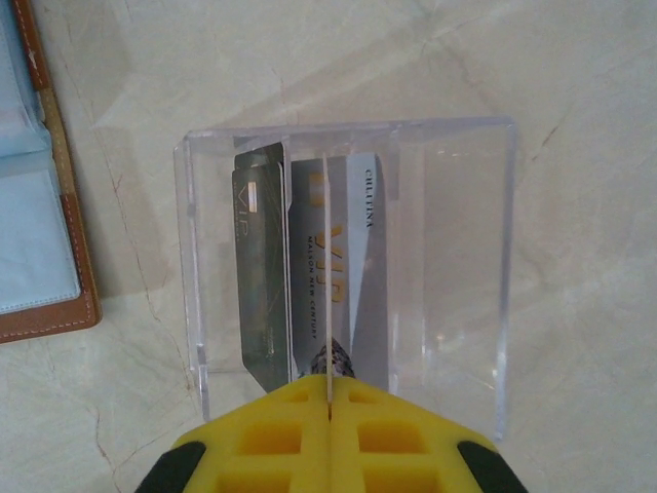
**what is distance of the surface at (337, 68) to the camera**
171 mm

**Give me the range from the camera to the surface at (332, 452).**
61 mm

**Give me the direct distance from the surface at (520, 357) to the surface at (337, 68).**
159 mm

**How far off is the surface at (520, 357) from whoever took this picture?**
193 mm

